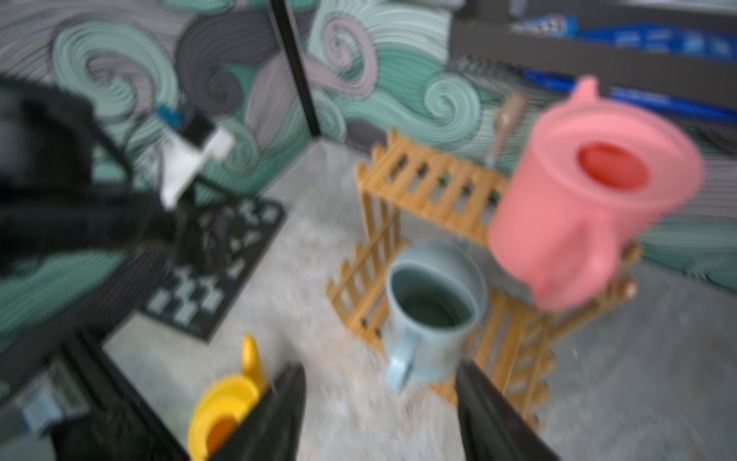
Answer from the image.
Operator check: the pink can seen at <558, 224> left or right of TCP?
Right.

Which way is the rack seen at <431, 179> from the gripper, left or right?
Right.

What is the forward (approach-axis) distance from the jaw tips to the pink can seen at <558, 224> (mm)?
96 mm.

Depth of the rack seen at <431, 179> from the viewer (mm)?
325 mm.

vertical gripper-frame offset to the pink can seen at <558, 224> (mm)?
Up 12 mm.

